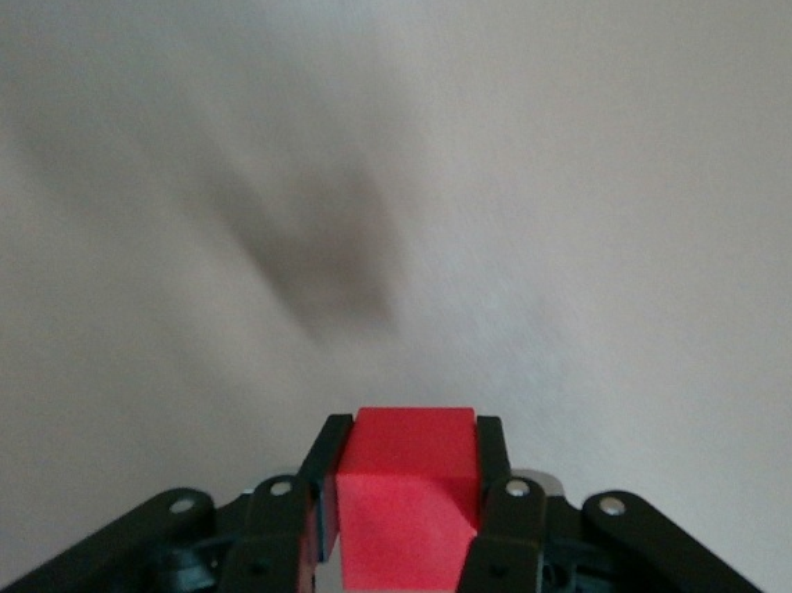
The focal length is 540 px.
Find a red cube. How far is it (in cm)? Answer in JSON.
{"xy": [408, 482], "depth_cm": 12.6}
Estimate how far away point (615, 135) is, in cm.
21.5
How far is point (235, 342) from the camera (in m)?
0.223
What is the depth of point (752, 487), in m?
0.287
